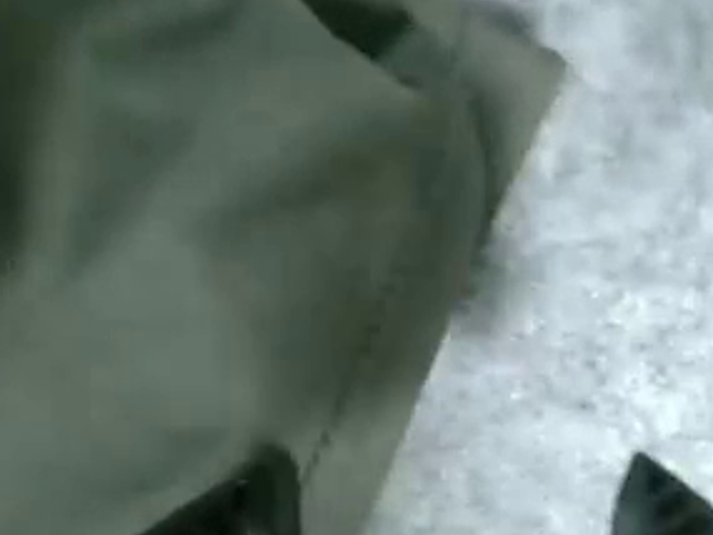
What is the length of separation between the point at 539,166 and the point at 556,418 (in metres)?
0.036

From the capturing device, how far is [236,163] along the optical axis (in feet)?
0.392

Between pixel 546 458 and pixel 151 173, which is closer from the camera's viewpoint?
pixel 151 173

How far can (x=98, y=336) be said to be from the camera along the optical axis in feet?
0.420

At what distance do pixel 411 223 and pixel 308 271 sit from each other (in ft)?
0.042

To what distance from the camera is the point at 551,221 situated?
13.5 centimetres

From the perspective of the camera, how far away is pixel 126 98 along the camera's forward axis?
0.117 m

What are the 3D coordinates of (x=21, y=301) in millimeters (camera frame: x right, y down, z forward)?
(-37, 4, 126)

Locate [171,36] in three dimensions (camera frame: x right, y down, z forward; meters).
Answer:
(-0.019, -0.023, 0.114)

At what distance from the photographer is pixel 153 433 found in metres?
0.133

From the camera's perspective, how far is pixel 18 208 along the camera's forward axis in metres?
0.122

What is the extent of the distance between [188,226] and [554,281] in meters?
0.046

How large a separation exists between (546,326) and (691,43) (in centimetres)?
3.8

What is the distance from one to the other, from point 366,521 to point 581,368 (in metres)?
0.036

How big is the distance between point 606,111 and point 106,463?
7.2cm

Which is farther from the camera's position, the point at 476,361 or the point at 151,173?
the point at 476,361

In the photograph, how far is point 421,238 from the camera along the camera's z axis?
0.429 feet

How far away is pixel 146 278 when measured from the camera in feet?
0.410

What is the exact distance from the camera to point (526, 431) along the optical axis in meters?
0.149

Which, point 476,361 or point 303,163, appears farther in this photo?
point 476,361

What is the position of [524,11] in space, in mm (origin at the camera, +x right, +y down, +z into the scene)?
(18, -28, 123)
